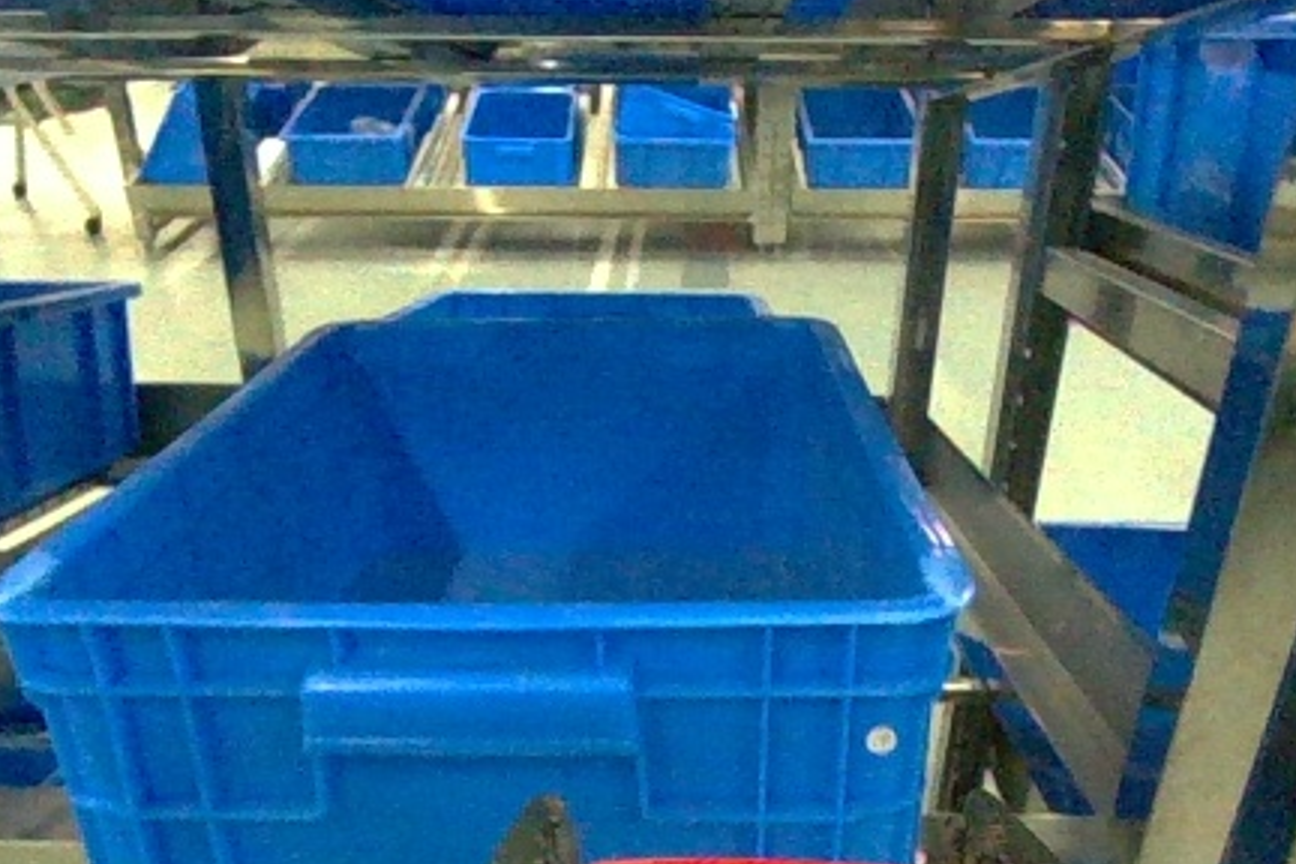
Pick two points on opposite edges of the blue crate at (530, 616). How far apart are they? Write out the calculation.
Physical size ~ 32.9 cm
Edge pixels: (52, 729), (936, 521)
Apparent size = sqrt((936 - 52)**2 + (729 - 521)**2) = 908 px
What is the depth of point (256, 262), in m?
1.173
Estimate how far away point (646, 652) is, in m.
0.393
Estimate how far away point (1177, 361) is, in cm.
83.4
